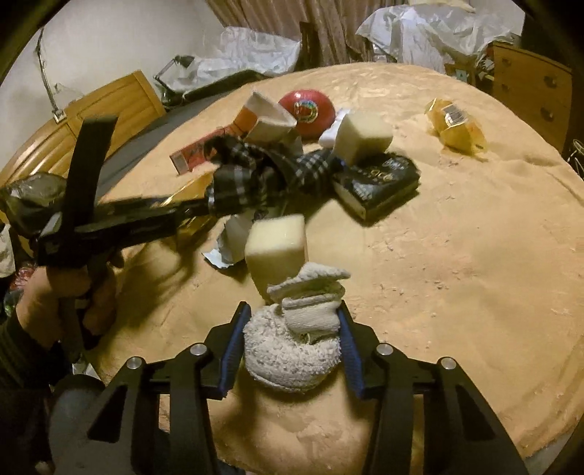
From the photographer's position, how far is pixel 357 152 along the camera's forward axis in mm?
166

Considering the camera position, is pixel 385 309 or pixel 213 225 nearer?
pixel 385 309

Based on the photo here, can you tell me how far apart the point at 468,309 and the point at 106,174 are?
1.146 metres

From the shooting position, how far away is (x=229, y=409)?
9.7 centimetres

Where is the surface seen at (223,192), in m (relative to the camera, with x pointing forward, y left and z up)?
(0.130, 0.041, 0.034)

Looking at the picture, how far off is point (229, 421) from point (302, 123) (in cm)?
28.1

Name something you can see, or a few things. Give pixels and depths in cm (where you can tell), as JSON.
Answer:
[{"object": "black box", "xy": [380, 183], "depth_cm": 15.1}, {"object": "balled-up white sock", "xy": [292, 347], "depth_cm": 9.4}, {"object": "wooden cabinet", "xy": [110, 105]}, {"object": "yellow wrapper", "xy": [456, 124], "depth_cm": 16.1}]

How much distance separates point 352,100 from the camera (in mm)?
383

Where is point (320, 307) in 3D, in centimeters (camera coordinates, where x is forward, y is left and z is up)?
(10.0, -1.3, -2.7)

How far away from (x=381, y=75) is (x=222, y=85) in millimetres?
1174

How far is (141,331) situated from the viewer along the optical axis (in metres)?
0.142

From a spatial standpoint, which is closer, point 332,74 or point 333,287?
point 333,287

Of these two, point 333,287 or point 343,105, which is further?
point 343,105

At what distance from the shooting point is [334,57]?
5.152ft

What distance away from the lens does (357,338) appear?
0.082 metres

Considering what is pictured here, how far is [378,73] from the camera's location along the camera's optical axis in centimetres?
59.5

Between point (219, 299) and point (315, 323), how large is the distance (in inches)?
3.04

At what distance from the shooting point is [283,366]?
0.289 feet
